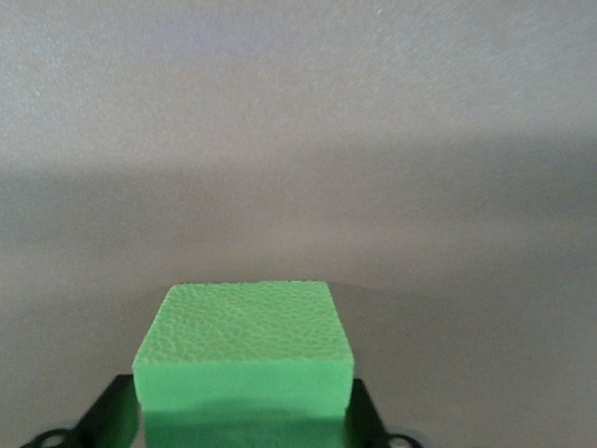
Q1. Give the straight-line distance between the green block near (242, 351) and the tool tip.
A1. Measured from the fingertips, the green block near (242, 351) is 5.1 centimetres away.

